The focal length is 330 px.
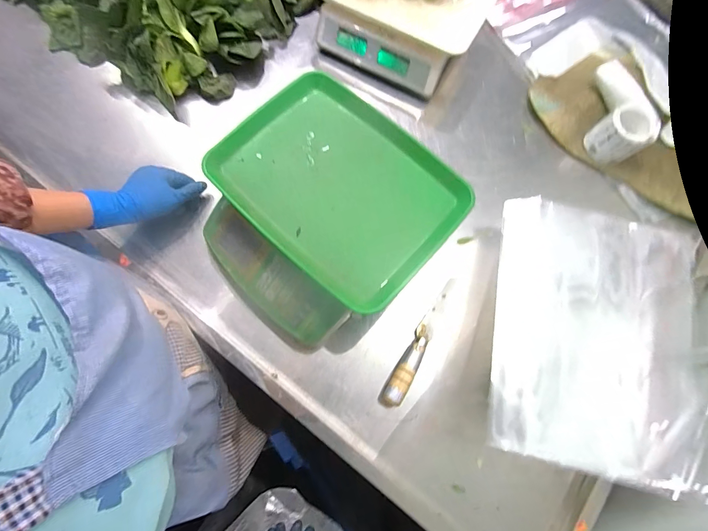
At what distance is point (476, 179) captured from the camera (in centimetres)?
54.4

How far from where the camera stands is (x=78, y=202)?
1.312 feet

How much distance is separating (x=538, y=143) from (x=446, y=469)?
530 mm

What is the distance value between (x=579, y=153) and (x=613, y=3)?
1.187 ft

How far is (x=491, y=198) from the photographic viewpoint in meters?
0.535

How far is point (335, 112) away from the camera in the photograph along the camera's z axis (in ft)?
1.469

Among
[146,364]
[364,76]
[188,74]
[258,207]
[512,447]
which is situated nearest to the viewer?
[146,364]

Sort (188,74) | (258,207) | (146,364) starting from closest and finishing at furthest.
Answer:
(146,364) → (258,207) → (188,74)

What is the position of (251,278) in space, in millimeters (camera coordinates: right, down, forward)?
(-139, 17, 450)

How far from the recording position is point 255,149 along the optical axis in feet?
1.421

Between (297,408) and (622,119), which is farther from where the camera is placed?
(622,119)

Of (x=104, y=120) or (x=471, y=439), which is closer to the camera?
(x=471, y=439)

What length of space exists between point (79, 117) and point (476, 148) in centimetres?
66.3

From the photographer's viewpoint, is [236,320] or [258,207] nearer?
[258,207]

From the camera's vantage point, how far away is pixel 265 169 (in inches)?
16.87

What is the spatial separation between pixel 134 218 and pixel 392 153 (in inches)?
14.16

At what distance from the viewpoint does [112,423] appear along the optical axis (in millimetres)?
220

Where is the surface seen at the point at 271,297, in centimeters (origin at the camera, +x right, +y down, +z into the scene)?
(-11.1, 4.3, 44.5)

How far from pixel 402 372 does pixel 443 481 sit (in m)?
0.145

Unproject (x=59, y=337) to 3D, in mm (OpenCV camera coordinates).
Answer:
(-194, 47, 218)

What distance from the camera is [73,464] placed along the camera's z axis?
0.619 feet

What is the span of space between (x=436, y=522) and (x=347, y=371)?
0.206 m

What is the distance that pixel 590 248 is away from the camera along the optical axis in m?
0.458
